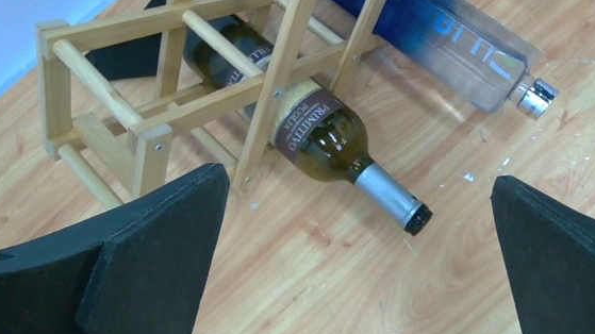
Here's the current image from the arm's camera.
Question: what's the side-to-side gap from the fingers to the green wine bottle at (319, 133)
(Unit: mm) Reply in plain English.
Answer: Centering the tool tip on the green wine bottle at (319, 133) calls for a sideways translation of 37 mm left.

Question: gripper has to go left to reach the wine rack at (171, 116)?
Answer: yes

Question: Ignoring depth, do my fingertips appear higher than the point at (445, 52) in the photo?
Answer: No.

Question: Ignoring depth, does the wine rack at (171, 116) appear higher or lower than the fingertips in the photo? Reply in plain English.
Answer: The wine rack at (171, 116) is higher in the photo.

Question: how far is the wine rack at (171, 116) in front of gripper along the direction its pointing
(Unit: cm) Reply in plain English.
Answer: Depth-wise, along the approach, the wine rack at (171, 116) lies in front of the fingers by 10.9 cm.

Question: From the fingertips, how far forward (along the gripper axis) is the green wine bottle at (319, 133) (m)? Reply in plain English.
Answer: The forward offset of the green wine bottle at (319, 133) from the gripper's fingertips along the gripper's pointing direction is 0.164 m.

